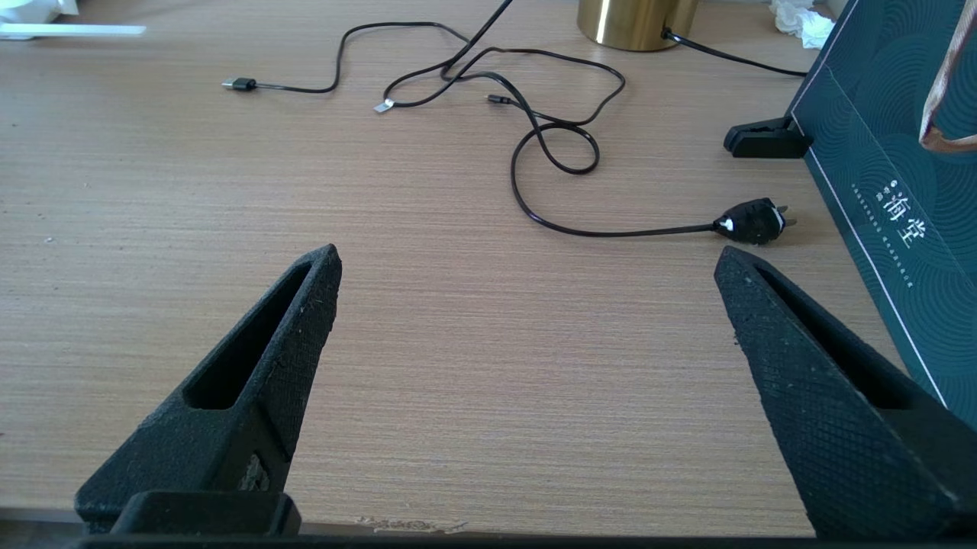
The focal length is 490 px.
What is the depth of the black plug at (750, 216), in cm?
34.5
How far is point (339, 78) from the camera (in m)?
0.46
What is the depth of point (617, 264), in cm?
33.3
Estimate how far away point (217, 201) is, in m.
0.37
